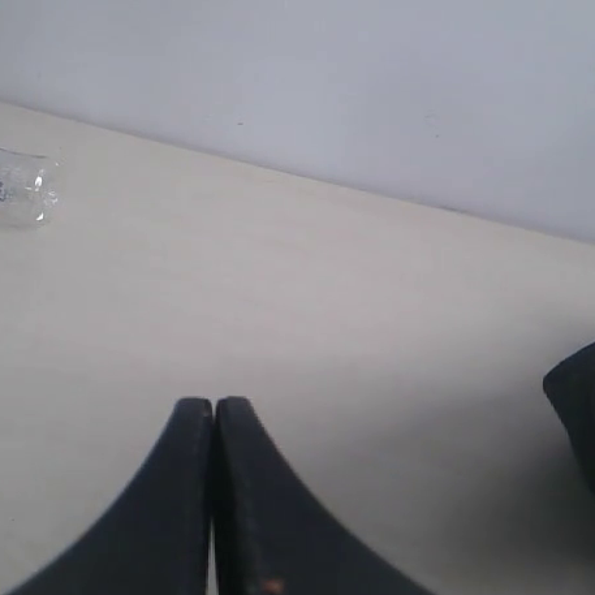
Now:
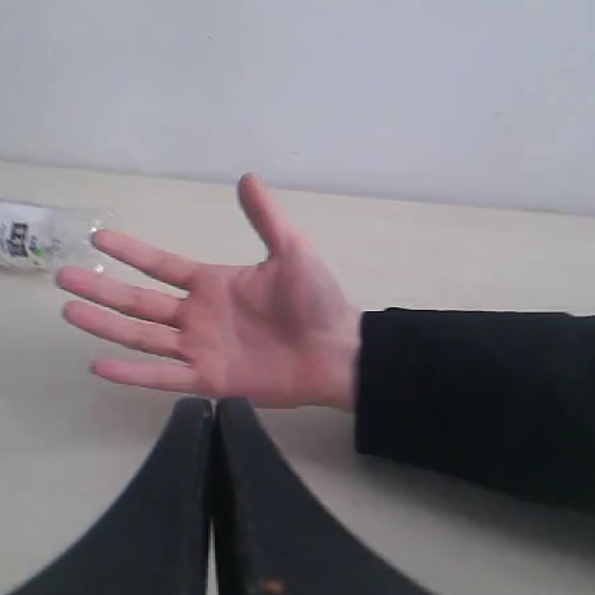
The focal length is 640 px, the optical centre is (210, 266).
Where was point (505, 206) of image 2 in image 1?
[423, 199]
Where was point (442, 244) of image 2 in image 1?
[362, 228]
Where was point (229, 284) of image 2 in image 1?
moved
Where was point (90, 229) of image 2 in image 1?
[35, 178]
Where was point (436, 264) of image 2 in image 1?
[354, 247]
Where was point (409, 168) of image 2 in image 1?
[343, 153]
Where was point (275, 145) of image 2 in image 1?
[222, 113]
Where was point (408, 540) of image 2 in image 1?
hidden
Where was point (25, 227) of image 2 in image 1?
out of view
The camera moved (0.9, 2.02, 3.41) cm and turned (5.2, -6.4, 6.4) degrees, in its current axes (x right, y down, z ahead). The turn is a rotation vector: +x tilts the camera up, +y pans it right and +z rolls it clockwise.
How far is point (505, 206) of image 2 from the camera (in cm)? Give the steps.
In image 1: (423, 199)
Lens distortion: small
Corrected for the turn = (423, 199) rotated by (-5.2, 6.4, -6.4) degrees = (498, 227)
Shift in y = 227 − 206 = 21 px
Pixels from centre = 227 − 266 = -39 px
Depth = (focal length × move down − pixels from centre × move ahead) / shift = (640 × 2.02 − (-39) × 3.41) / 21 = (1292.8 − (-132.99)) / 21 = 1425.79 / 21 = 67.9 cm
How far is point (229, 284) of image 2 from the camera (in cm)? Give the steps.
In image 1: it moved, so can't triangulate
Depth by eye ≈ 36.5 cm
